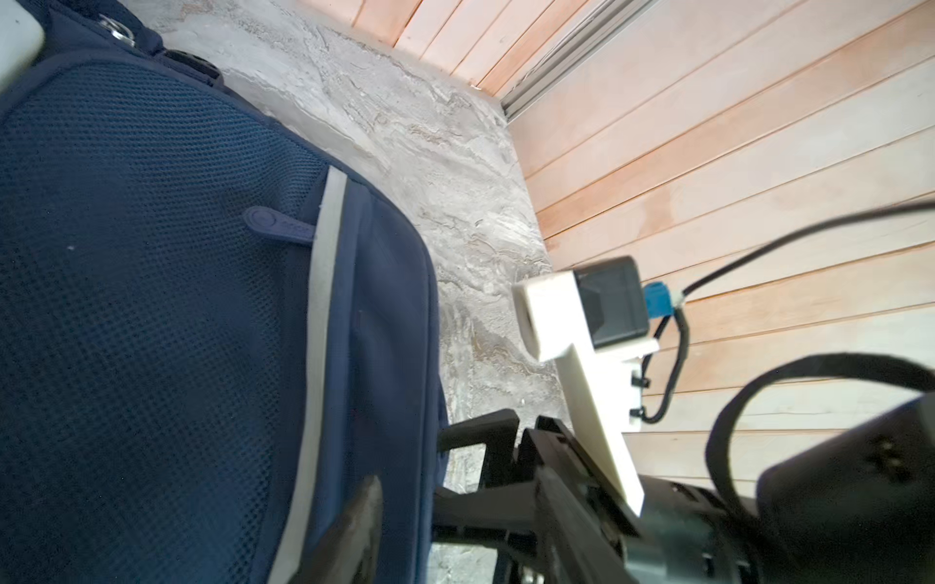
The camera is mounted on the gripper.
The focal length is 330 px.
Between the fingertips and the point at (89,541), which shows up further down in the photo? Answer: The point at (89,541)
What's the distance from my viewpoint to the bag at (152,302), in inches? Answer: Approximately 4.7 inches
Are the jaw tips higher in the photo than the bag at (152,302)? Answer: No
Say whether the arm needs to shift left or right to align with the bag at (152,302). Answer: Left
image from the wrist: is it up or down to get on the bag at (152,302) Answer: Up
